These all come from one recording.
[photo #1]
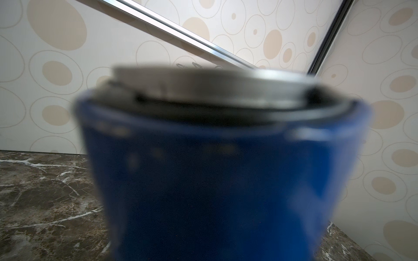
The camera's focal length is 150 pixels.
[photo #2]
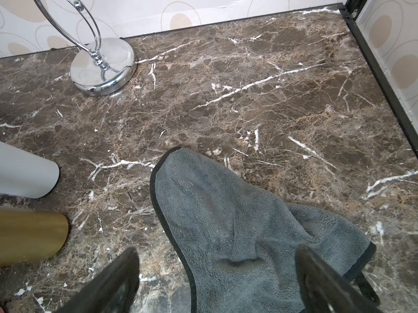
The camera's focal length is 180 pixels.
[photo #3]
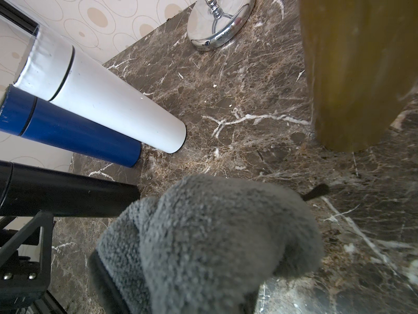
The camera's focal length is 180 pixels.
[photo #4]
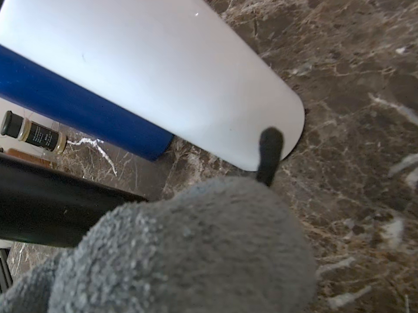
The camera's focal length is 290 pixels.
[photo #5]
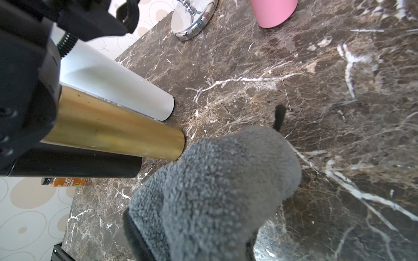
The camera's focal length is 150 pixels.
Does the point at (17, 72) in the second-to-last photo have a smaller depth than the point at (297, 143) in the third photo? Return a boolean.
true

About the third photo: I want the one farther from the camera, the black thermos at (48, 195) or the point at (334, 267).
the black thermos at (48, 195)

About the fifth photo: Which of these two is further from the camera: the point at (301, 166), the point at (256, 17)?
the point at (256, 17)

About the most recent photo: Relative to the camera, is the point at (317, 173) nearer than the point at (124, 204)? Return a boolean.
true

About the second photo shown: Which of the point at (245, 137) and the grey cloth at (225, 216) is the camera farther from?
the point at (245, 137)

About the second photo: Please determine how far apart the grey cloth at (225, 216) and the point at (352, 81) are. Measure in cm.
33.0cm

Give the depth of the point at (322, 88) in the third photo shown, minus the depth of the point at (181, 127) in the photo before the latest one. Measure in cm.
-5.0cm

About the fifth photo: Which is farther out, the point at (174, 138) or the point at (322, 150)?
the point at (174, 138)

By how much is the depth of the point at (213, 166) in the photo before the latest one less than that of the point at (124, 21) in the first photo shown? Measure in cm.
12.9cm

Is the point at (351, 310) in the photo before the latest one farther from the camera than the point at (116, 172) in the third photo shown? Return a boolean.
false

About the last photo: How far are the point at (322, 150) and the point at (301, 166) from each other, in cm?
2.8cm

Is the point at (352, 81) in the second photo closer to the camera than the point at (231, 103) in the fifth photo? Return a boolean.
false

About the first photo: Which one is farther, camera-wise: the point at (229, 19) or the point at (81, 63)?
the point at (229, 19)

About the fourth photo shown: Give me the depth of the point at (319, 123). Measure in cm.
22.6cm

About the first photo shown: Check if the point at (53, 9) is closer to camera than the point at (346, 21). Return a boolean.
true

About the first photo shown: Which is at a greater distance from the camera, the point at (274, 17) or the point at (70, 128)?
the point at (274, 17)

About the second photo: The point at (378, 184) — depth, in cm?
24.7cm

